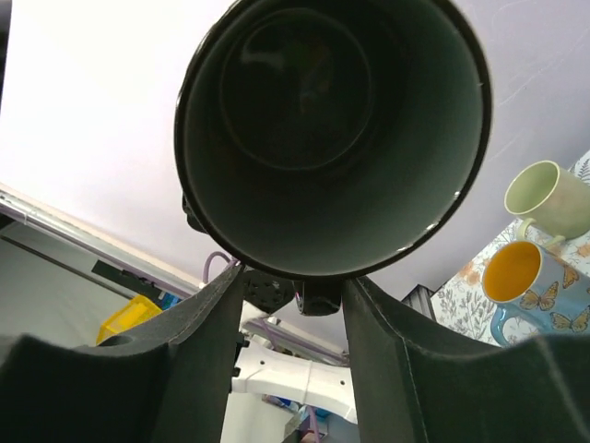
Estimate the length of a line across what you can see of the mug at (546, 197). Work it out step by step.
Actual span ≈ 11.7 cm
Edges: (535, 163), (562, 240)
Span in pixels = √((562 - 535)² + (240 - 163)²) = 82 px
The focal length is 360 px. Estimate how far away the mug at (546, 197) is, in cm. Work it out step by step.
Distance from the camera = focal length × actual span / span in pixels = 360 × 11.7 / 82 = 51.4 cm
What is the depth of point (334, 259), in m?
0.122
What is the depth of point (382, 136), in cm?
14.4
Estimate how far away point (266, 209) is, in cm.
13.7
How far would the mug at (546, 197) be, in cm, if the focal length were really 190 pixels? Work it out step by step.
Distance from the camera = focal length × actual span / span in pixels = 190 × 11.7 / 82 = 27.1 cm
